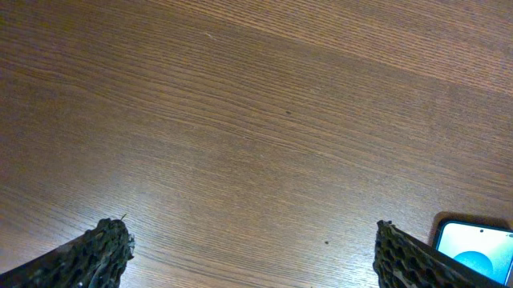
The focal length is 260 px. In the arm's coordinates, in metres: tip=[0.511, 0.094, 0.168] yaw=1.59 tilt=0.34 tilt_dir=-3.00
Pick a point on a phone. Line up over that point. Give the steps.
Phone: pixel (476, 244)
Going straight down, the gripper lands at: (263, 156)
Gap right in the image ~ 0.220 m
Gap up in the image ~ -0.087 m
Image right, in the arm's axes = (cos(yaw), sin(yaw)) = (cos(1.59), sin(1.59)) = (-0.019, 1.000)
Image up, in the arm's axes = (-sin(yaw), cos(yaw)) = (-1.000, -0.019)
Move = gap right * image right + gap up * image up = 0.220 * (-0.019, 1.000) + (-0.087) * (-1.000, -0.019) = (0.083, 0.222) m
Goal = tip + move = (0.511, 0.094) + (0.083, 0.222) = (0.594, 0.316) m
Length of the move = sqrt(0.083**2 + 0.222**2) = 0.237 m
Lined up to begin with (within 0.02 m)? 0.237 >= 0.02, so no
